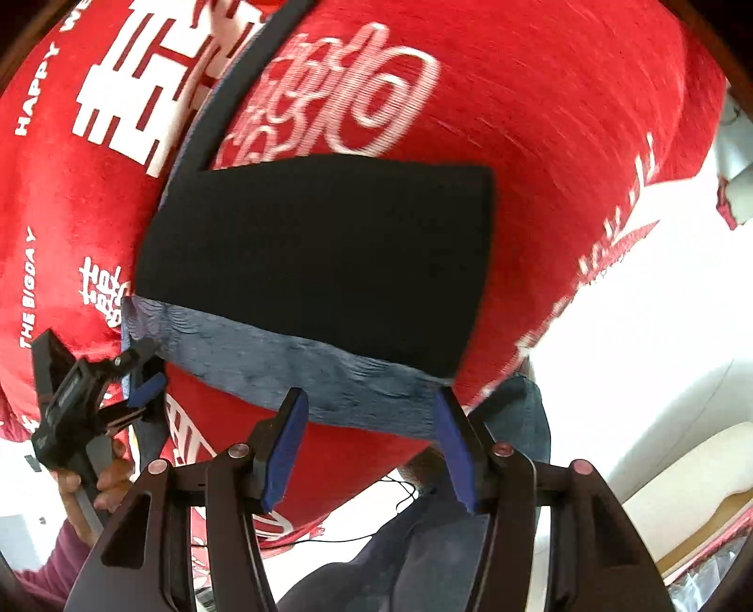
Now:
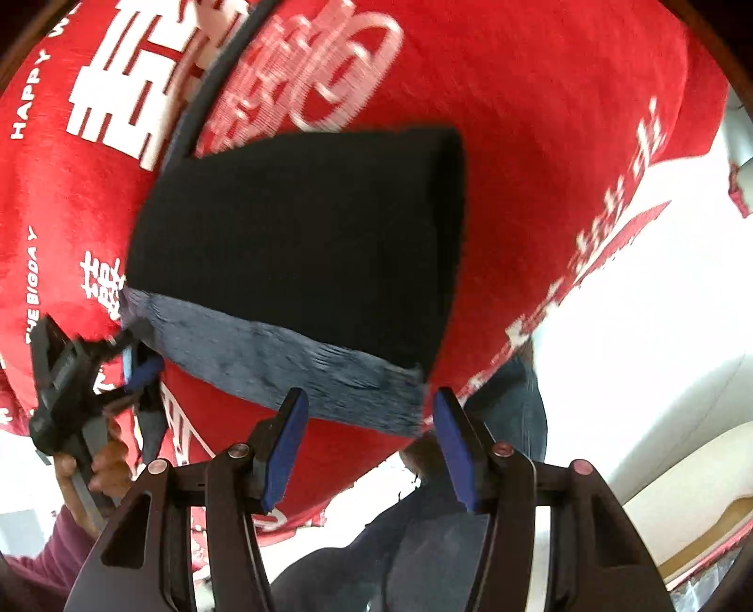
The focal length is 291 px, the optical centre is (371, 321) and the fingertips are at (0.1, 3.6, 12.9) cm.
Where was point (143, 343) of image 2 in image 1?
[155, 356]
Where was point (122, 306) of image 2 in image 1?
[128, 314]
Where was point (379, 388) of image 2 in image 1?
[413, 397]
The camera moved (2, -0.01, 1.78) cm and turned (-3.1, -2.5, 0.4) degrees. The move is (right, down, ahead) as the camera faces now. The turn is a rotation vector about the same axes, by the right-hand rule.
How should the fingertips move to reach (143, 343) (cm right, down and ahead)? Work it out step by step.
Same point in image 1: (155, 356)
Lens distortion: too large to triangulate
Depth ≈ 20.7 cm
Right of the camera ≈ -21.2 cm
Down from the camera ≈ 2.1 cm
Offset = (right, down, depth) - fingertips = (-21.2, 2.1, 20.7) - (0.1, 3.6, 12.9) = (-21.3, -1.5, 7.8) cm
If I closed now, would that point be between the fingertips? no
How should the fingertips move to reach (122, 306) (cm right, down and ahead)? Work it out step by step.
Same point in image 1: (128, 314)
Lens distortion: too large to triangulate
Depth ≈ 20.6 cm
Right of the camera ≈ -24.4 cm
Down from the camera ≈ -1.5 cm
Offset = (right, down, depth) - fingertips = (-24.4, -1.5, 20.6) - (0.1, 3.6, 12.9) = (-24.5, -5.1, 7.7) cm
If I closed now, would that point be between the fingertips? no
